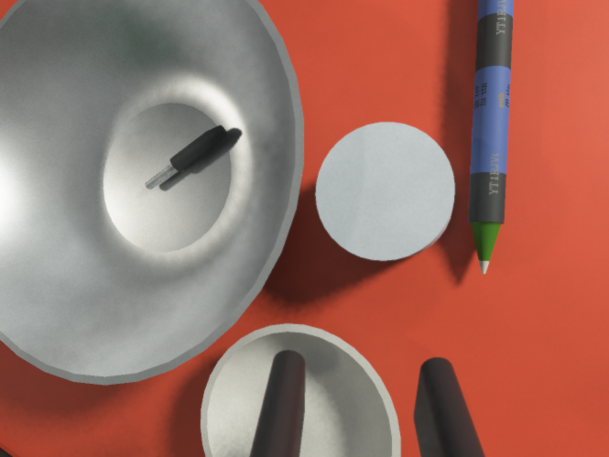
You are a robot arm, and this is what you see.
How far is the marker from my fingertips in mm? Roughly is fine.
103 mm
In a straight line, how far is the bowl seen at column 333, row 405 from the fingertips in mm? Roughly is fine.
66 mm
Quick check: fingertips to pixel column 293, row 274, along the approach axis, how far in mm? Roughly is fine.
72 mm
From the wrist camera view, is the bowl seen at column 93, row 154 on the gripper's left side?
yes
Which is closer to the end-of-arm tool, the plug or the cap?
the cap
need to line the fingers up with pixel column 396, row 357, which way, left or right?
right
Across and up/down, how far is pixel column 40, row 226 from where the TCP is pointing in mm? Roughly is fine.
150 mm left; 5 mm up
